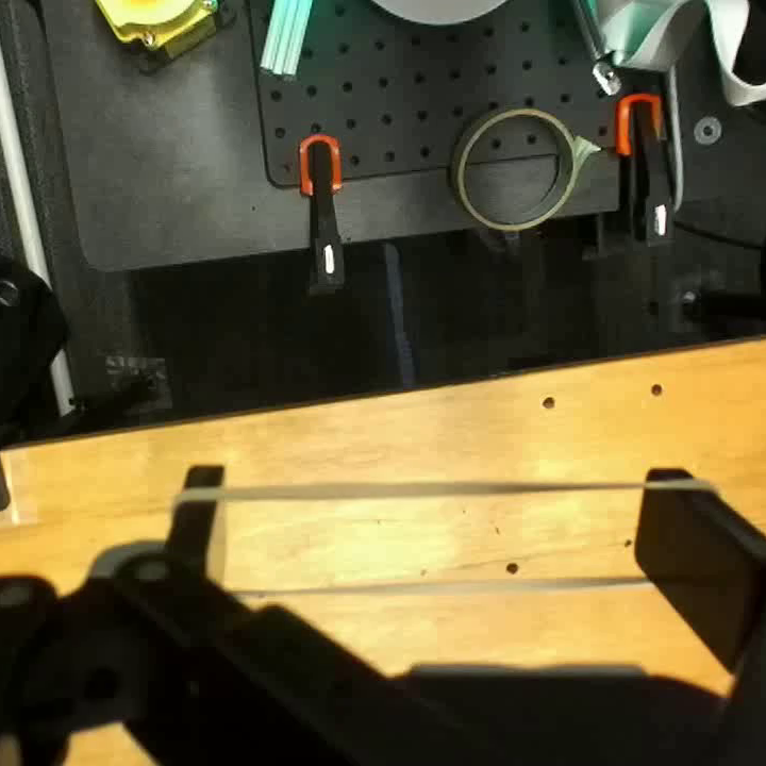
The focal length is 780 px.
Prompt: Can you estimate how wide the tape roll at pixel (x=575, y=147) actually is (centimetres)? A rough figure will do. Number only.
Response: 9

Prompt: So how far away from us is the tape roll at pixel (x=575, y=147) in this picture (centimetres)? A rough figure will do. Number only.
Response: 56

